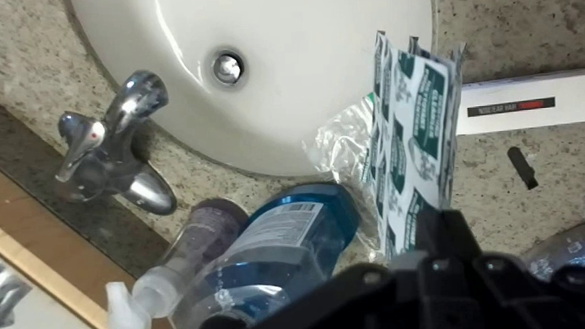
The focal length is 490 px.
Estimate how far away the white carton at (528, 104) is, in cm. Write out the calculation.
True span ≈ 4.5 cm
Edge pixels: (525, 77), (531, 127)
Span in the image = √((531 − 525)² + (127 − 77)²) = 50 px
Distance from the camera = focal length × true span / span in the image = 490 × 4.5 / 50 = 44.1 cm
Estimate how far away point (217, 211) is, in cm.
53.9
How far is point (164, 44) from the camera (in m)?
0.529
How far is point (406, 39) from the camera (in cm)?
48.0
